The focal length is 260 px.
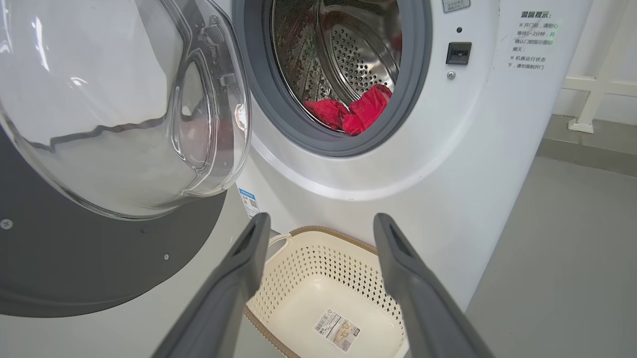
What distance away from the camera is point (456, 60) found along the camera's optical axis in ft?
0.939

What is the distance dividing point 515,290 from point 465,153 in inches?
16.26

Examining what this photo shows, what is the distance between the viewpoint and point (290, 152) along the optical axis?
21.23 inches

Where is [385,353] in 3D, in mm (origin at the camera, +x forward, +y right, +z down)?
(451, 117, 307)

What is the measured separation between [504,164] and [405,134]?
0.124m

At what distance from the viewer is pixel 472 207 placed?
344 mm

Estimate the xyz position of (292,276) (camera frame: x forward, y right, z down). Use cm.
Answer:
(57.2, -5.9, 21.6)

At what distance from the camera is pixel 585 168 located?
814mm

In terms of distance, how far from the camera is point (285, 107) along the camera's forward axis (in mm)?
531

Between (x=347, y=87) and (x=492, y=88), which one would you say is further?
(x=347, y=87)

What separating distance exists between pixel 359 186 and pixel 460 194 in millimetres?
166

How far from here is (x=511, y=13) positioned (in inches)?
8.88

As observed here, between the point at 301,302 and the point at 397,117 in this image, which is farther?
the point at 301,302

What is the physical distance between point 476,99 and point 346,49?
48.0 centimetres

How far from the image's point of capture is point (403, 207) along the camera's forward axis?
1.347 feet

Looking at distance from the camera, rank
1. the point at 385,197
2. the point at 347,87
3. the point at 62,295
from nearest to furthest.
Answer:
1. the point at 62,295
2. the point at 385,197
3. the point at 347,87

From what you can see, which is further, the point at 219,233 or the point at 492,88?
the point at 219,233

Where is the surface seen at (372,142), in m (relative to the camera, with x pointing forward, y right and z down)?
(0.405, 0.084, -0.057)

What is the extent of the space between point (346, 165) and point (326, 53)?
388mm

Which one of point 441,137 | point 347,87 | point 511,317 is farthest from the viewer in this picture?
point 347,87

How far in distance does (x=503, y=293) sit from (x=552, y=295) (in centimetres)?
9.3

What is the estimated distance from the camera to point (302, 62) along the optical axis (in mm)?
654

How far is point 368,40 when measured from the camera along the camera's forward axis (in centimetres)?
64.9
